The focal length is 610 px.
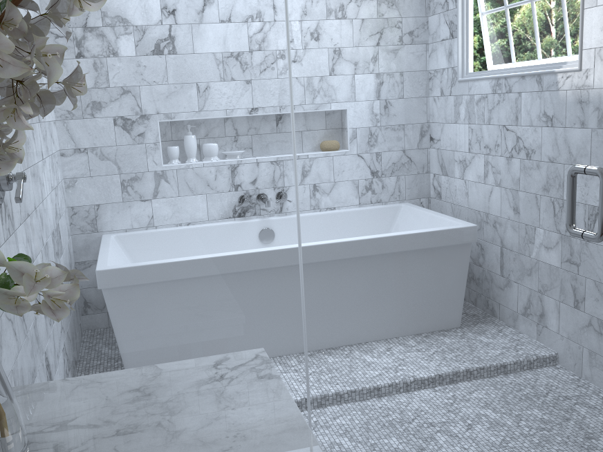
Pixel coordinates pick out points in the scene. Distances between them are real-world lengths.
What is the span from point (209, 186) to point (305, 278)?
4.69 ft

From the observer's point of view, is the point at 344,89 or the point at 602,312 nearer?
the point at 602,312

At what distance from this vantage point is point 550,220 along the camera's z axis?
433 cm

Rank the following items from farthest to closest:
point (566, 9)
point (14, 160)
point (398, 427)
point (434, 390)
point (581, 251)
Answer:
point (566, 9), point (581, 251), point (434, 390), point (398, 427), point (14, 160)

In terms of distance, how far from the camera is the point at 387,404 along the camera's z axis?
370 centimetres

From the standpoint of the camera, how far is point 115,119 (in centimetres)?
542

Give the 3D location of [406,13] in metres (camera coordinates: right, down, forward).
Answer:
(0.97, -1.96, 5.68)

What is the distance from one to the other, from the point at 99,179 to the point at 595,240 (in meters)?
4.59

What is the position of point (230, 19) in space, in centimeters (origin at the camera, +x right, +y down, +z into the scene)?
(-65, -189, 559)

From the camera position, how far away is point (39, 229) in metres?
4.40

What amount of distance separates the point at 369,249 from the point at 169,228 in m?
1.81

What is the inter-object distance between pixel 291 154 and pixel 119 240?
65.1 inches

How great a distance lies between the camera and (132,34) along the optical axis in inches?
218

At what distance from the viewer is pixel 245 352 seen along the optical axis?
4.00ft

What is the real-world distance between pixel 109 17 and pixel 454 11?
3.10 m

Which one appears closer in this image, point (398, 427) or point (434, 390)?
point (398, 427)

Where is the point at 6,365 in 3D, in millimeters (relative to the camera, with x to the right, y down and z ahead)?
(-1736, 820, 3558)

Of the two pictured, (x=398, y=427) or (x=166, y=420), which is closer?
(x=166, y=420)

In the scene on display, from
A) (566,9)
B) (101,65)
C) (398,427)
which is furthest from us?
(101,65)

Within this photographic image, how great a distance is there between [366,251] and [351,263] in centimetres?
14

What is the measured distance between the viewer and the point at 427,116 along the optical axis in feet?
18.1

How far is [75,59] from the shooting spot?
216 inches

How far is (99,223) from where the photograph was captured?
17.2ft
